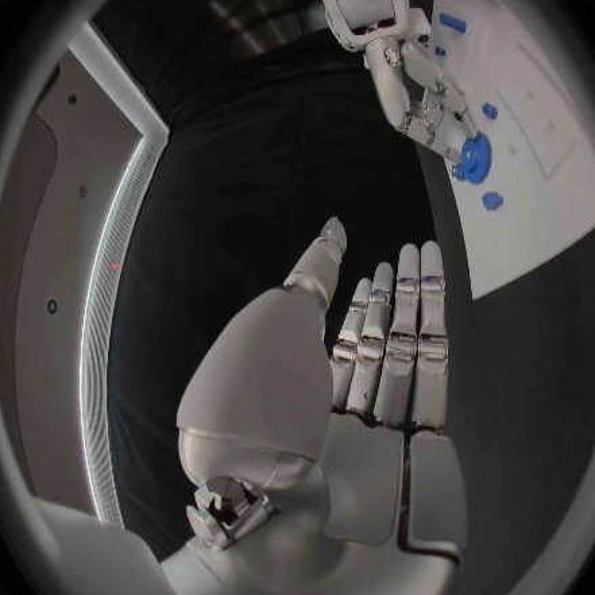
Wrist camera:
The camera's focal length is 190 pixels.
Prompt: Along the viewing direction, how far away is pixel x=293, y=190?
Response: 29.0 inches

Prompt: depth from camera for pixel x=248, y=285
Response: 26.8 inches

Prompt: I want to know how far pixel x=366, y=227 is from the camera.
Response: 24.0 inches

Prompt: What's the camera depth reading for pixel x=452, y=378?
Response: 8.9 inches

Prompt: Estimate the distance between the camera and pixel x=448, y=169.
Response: 9.1 inches

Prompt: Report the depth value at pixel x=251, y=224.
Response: 29.4 inches

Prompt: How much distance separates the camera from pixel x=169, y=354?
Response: 27.1 inches

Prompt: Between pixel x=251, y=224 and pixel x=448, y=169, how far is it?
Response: 27.3 inches

